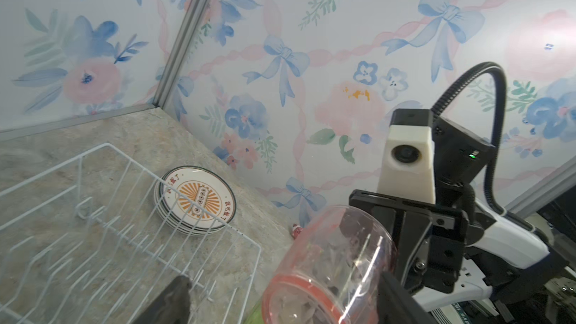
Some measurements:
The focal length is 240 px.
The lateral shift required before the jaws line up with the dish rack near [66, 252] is thirteen inches to the left.
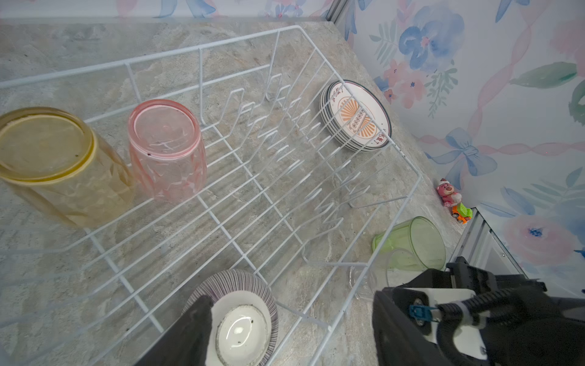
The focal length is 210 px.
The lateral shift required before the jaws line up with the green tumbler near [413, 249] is eight inches to the right.
